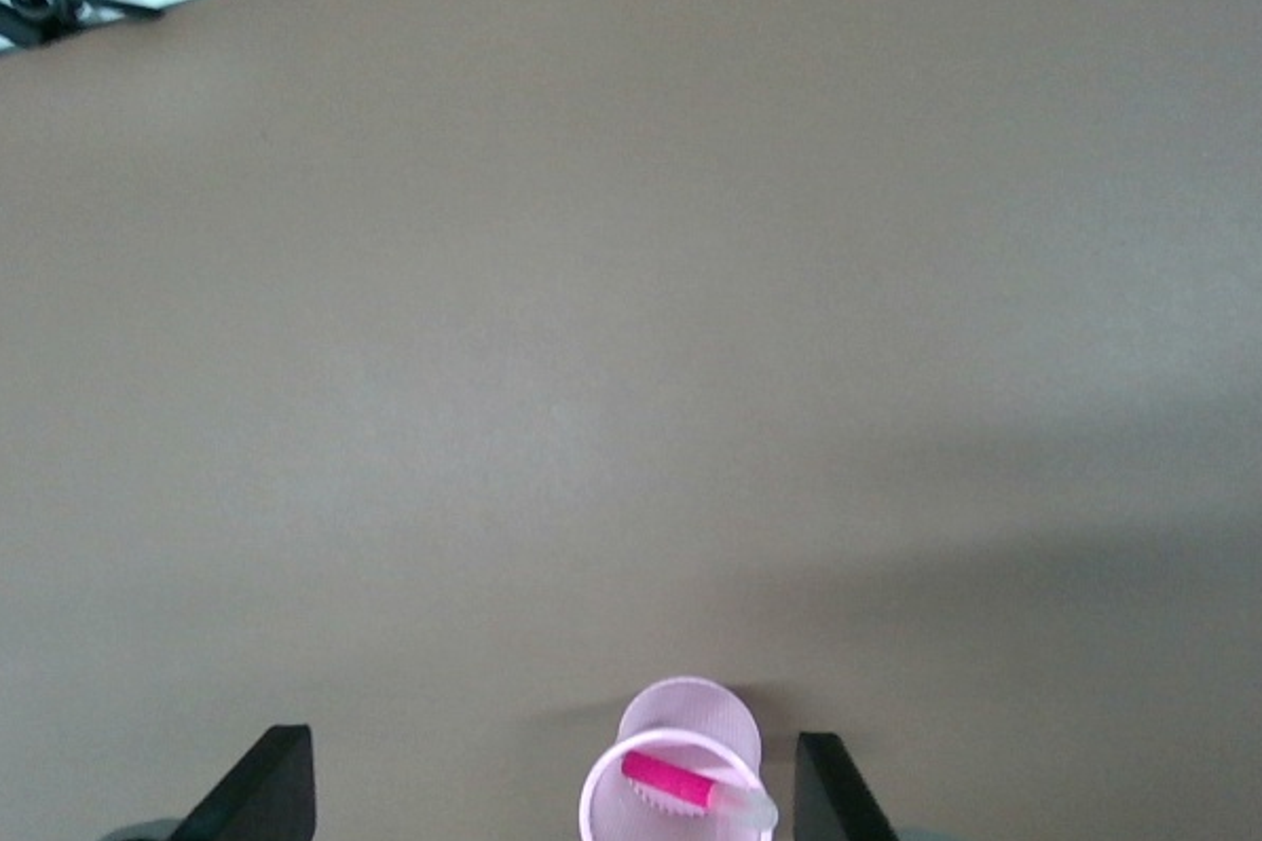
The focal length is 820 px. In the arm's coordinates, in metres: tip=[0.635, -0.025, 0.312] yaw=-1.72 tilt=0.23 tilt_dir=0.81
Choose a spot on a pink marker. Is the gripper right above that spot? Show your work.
Pink marker: pixel (715, 797)
Where the gripper would land: (692, 598)
Error right in the image ≈ 0.018 m
Error up in the image ≈ -0.083 m
Image right, in the arm's axes = (cos(yaw), sin(yaw)) = (cos(-1.72), sin(-1.72)) = (-0.149, -0.989)
Image up, in the arm's axes = (-sin(yaw), cos(yaw)) = (0.989, -0.149)
Move = error right · image right + error up · image up = 0.018 · (-0.149, -0.989) + (-0.083) · (0.989, -0.149) = (-0.085, -0.005) m
New position = tip + move = (0.635, -0.025) + (-0.085, -0.005) = (0.550, -0.030) m
Length of the move = √((-0.085)² + (-0.005)²) = 0.085 m
Lined up (within 0.02 m)? 0.085 ≥ 0.02, so no
